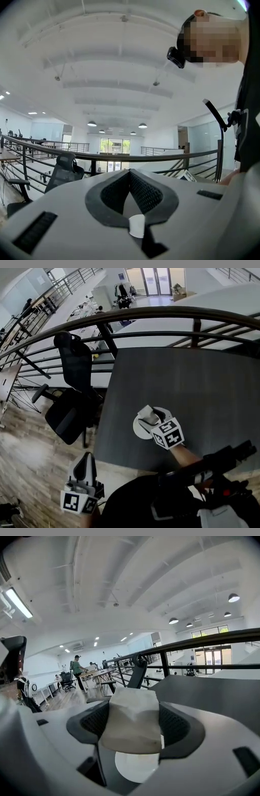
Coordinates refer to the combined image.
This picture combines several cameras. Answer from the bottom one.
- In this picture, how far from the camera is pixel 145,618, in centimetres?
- approx. 448 centimetres
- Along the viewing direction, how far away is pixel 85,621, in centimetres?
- approx. 292 centimetres
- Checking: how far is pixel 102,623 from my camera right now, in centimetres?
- approx. 331 centimetres
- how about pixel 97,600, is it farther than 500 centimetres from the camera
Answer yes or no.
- no
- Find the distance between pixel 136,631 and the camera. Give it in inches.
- approx. 175 inches
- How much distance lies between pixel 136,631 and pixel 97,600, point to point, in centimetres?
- approx. 268 centimetres
